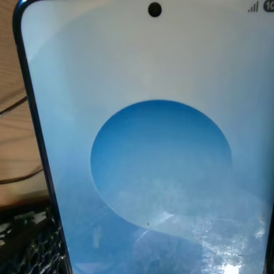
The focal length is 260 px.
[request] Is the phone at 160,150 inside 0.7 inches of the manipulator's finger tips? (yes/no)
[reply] No
